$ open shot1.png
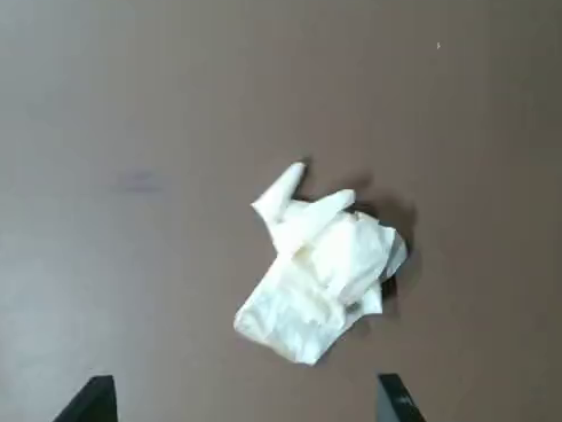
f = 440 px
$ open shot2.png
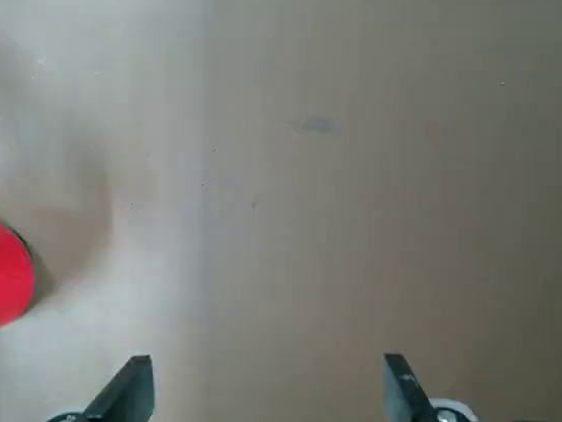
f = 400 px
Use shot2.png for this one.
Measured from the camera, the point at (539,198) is 59.0 centimetres away.
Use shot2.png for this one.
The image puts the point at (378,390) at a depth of 63.6 centimetres.
